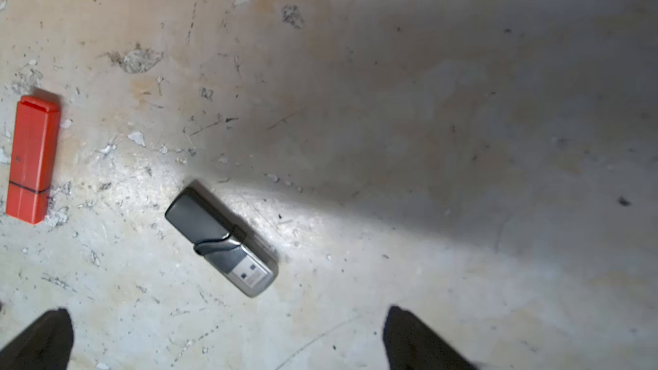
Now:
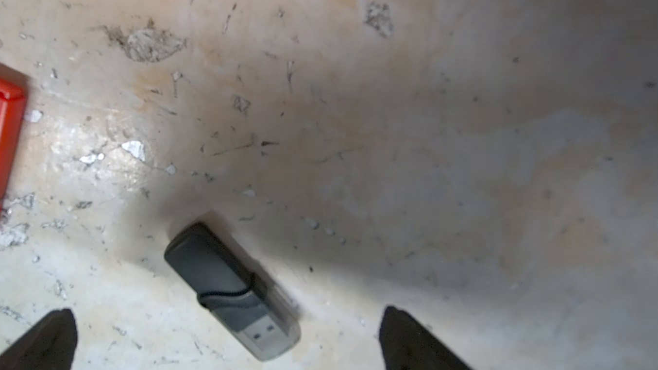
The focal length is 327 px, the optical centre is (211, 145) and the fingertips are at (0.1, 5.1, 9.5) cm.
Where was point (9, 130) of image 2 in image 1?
[50, 135]
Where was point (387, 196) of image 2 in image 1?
[327, 148]
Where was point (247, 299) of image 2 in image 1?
[230, 243]
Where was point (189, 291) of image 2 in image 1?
[188, 244]
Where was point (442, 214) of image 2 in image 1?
[372, 157]
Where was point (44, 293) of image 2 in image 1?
[83, 262]
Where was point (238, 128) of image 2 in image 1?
[207, 111]
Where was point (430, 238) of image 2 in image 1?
[368, 178]
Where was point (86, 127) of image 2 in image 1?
[102, 127]
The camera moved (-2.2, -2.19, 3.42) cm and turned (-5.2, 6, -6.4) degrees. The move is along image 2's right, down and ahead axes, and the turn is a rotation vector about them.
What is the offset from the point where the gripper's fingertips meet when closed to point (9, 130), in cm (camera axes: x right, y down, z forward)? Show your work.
Match in image 1: (50, 135)
Lens distortion: small
With the camera's turn undone = (50, 135) rotated by (5.2, -6, 6.4) degrees = (7, 82)
Shift in y = 82 - 130 = -48 px
Pixels from centre = 82 - 145 = -63 px
Depth = (focal length * move down - pixels from centre * move ahead) / shift = (327 * (-2.19) - (-63) * 3.42) / (-48) = (-716.13 - (-215.46)) / (-48) = -500.67 / (-48) = 10.4 cm
Right of the camera = (x - centre x) * depth / focal length = (9 - 211) * 10.4 / 327 = -6.4 cm
Down from the camera = (y - centre y) * depth / focal length = (130 - 145) * 10.4 / 327 = -0.5 cm
Offset = (right, down, depth) - fingertips = (-6.4, -0.5, 10.4) - (0.1, 5.1, 9.5) = (-6.5, -5.6, 0.9) cm
Between the fingers? no
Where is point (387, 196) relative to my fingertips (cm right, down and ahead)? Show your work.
Match in image 1: (327, 148)
Lens distortion: small
With the camera's turn undone = (327, 148) rotated by (5.2, -6, 6.4) degrees = (291, 129)
Shift in x = 291 - 387 = -96 px
Pixels from centre = 291 - 211 = 80 px
Depth = (focal length * move right - pixels from centre * move ahead) / shift = (327 * (-2.2) - 80 * 3.42) / (-96) = (-719.4 - 273.6) / (-96) = -993 / (-96) = 10.3 cm
Right of the camera = (x - centre x) * depth / focal length = (387 - 211) * 10.3 / 327 = 5.5 cm
Down from the camera = (y - centre y) * depth / focal length = (196 - 145) * 10.3 / 327 = 1.6 cm
Offset = (right, down, depth) - fingertips = (5.5, 1.6, 10.3) - (0.1, 5.1, 9.5) = (5.4, -3.5, 0.8) cm
Between the fingers? no
